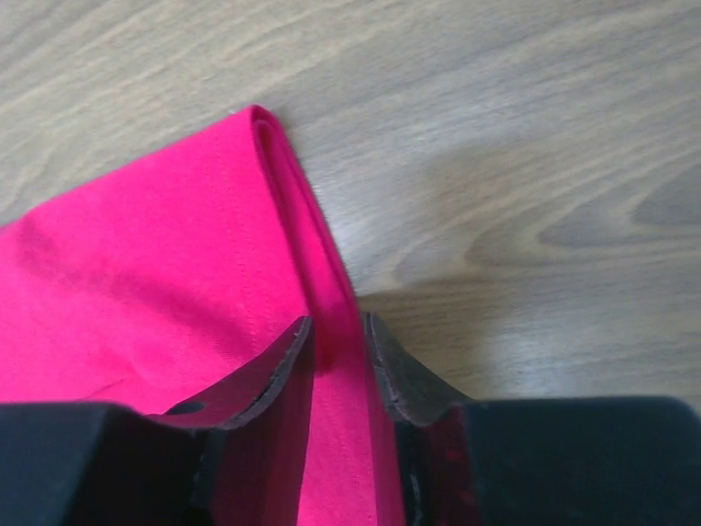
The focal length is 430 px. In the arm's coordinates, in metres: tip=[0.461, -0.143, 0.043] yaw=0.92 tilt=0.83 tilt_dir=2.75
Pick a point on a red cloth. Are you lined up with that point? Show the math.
Red cloth: pixel (151, 278)
Where the gripper would land, going straight down: (343, 318)
Error right in the picture ~ -0.077 m
Error up in the picture ~ 0.013 m
Picture right, in the arm's axes = (cos(yaw), sin(yaw)) = (cos(0.92), sin(0.92)) = (0.606, 0.796)
Picture up, in the arm's axes = (-sin(yaw), cos(yaw)) = (-0.796, 0.606)
Move = error right * picture right + error up * picture up = -0.077 * (0.606, 0.796) + 0.013 * (-0.796, 0.606) = (-0.057, -0.053) m
New position = tip + move = (0.461, -0.143) + (-0.057, -0.053) = (0.404, -0.196) m
Distance to move = sqrt((-0.057)**2 + (-0.053)**2) = 0.078 m
Lined up (within 0.02 m)? 0.078 >= 0.02, so no
